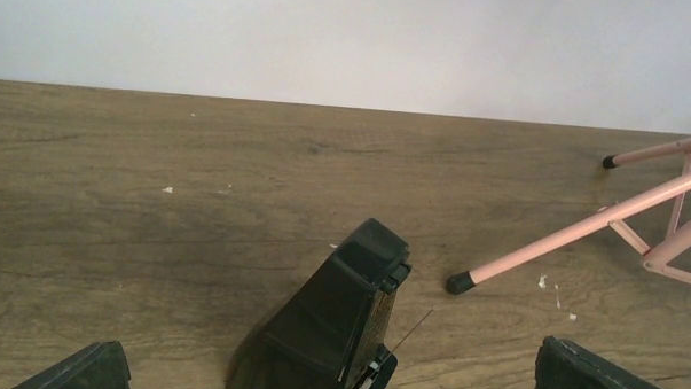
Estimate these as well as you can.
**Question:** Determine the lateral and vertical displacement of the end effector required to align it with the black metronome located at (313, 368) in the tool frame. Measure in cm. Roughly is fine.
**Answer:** 1 cm left, 12 cm down.

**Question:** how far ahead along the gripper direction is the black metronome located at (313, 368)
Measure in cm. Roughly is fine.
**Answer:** 12 cm forward.

